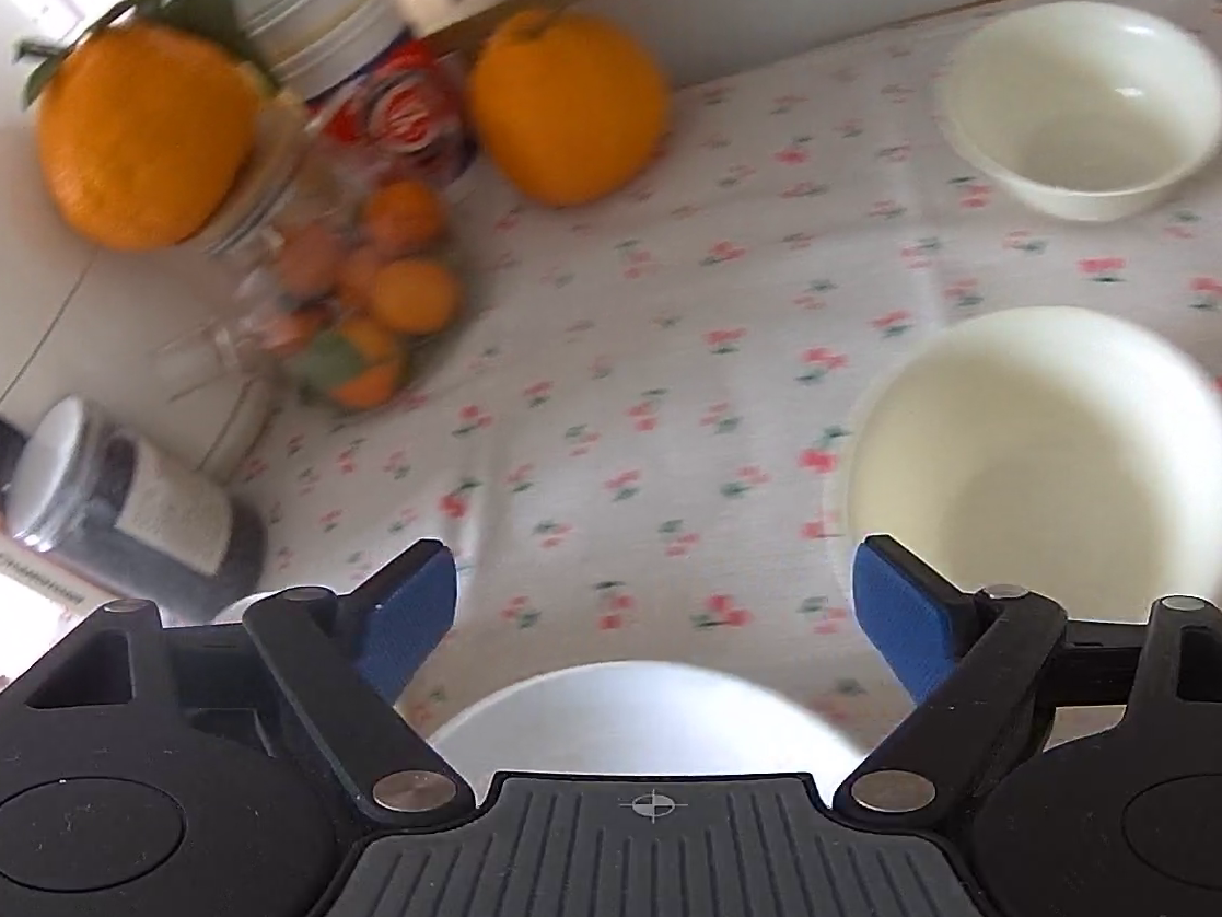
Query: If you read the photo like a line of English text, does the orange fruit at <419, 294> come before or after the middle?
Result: before
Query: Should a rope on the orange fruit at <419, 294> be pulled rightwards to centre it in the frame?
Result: yes
